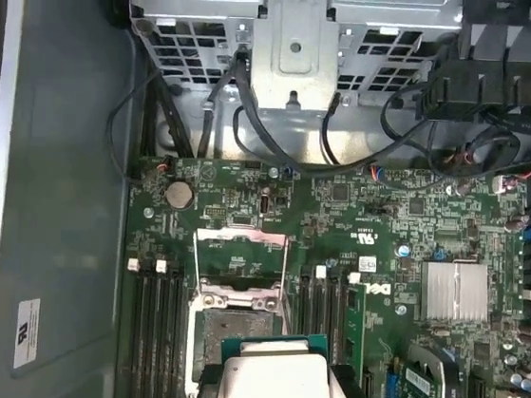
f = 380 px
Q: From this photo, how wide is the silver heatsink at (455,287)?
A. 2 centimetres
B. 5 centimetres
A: B
